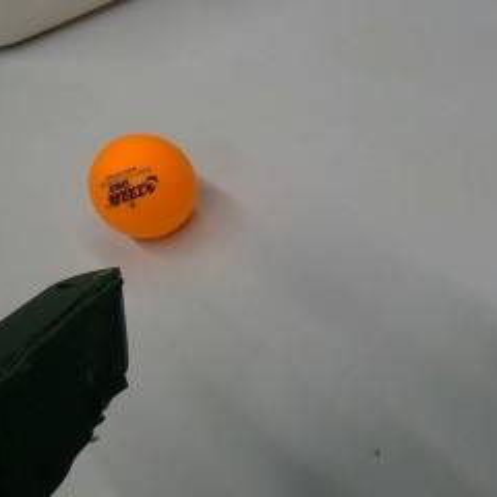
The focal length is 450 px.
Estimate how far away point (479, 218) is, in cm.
17.4
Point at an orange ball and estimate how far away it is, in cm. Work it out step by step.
Pixel: (143, 179)
Endpoints: (90, 186), (195, 186)
Size in pixels = 195 − 90 = 105 px
True size ≈ 3.7 cm
Distance from the camera = focal length × true size ÷ size in pixels = 450 × 3.7 ÷ 105 = 15.9 cm
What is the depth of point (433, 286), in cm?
15.7
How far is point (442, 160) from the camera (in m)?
0.20
